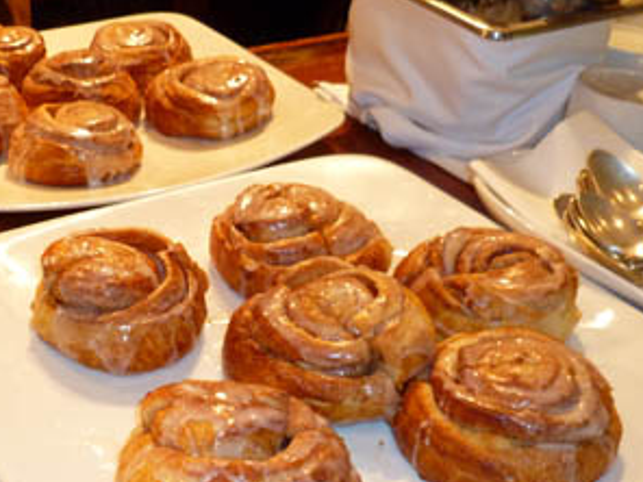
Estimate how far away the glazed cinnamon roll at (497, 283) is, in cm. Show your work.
Edges: (394, 276), (578, 281)
Actual size ≈ 10.4 cm
Size in pixels = √((578 - 394)² + (281 - 276)²) = 184 px
Focal length ≈ 880 px
Depth = focal length · actual size / size in pixels = 880 · 10.4 / 184 = 49.7 cm
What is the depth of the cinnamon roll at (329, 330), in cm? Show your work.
Edges: (245, 301), (417, 375)
Actual size ≈ 9.7 cm
Size in pixels = √((417 - 245)² + (375 - 301)²) = 187 px
Depth = focal length · actual size / size in pixels = 880 · 9.7 / 187 = 45.6 cm
